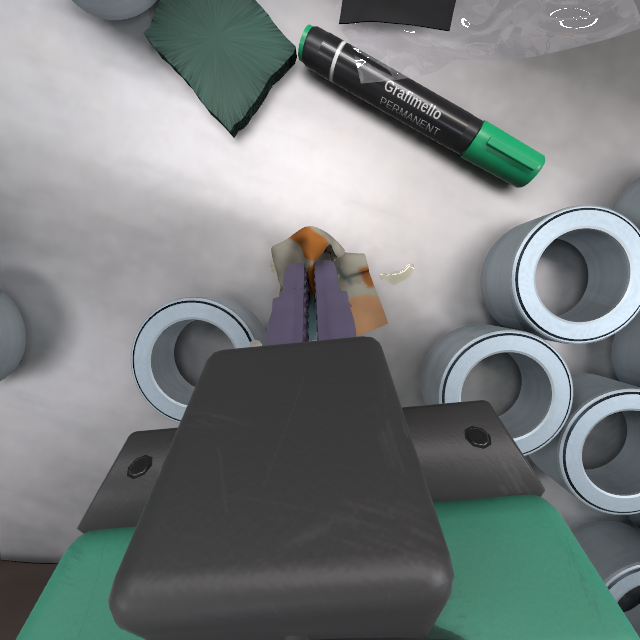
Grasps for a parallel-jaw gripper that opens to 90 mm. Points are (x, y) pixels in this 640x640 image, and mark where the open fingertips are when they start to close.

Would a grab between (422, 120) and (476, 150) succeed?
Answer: No

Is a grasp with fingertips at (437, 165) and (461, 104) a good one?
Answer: Yes

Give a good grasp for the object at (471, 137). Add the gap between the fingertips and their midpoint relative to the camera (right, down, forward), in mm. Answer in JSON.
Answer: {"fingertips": [[404, 153], [448, 93]], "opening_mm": 39, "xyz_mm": [59, -109, 161]}

